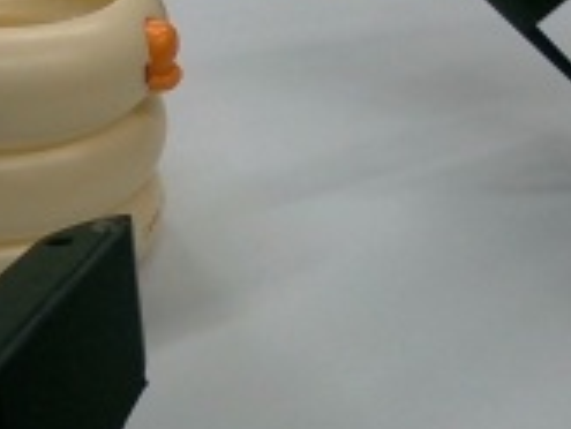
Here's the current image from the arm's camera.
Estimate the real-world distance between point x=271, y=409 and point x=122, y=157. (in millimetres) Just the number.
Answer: 90
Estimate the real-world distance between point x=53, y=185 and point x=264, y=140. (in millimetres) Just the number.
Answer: 157
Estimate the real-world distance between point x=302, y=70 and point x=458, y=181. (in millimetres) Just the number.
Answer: 120
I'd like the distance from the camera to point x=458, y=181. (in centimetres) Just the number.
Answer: 35.5
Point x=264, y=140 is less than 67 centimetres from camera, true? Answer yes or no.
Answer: Yes
